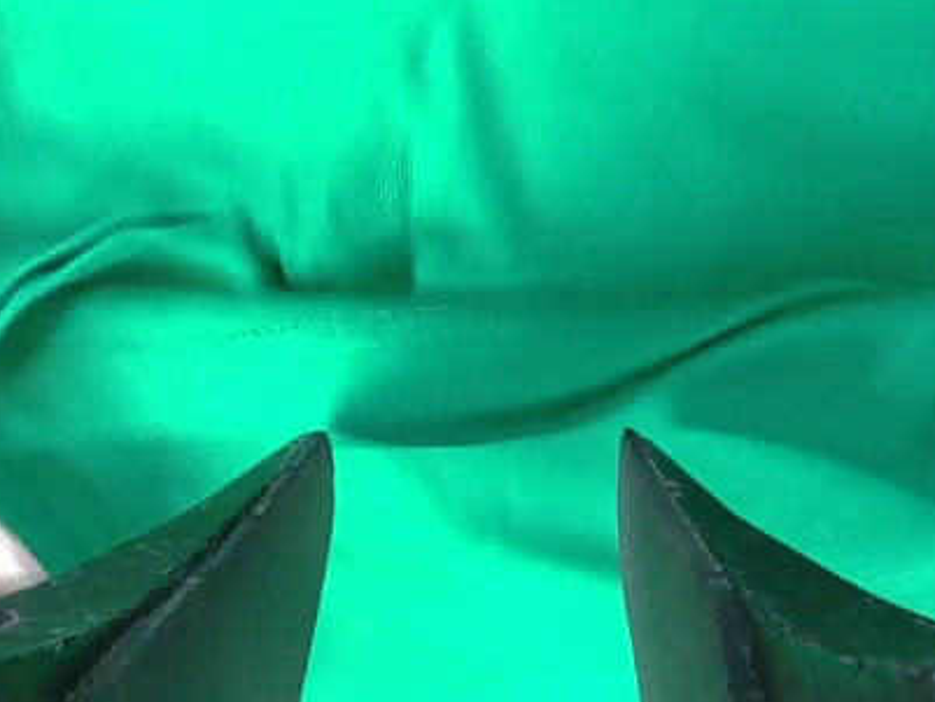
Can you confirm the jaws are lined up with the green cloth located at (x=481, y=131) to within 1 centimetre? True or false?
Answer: False
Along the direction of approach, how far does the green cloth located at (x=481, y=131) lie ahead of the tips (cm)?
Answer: Around 4.3 centimetres forward.
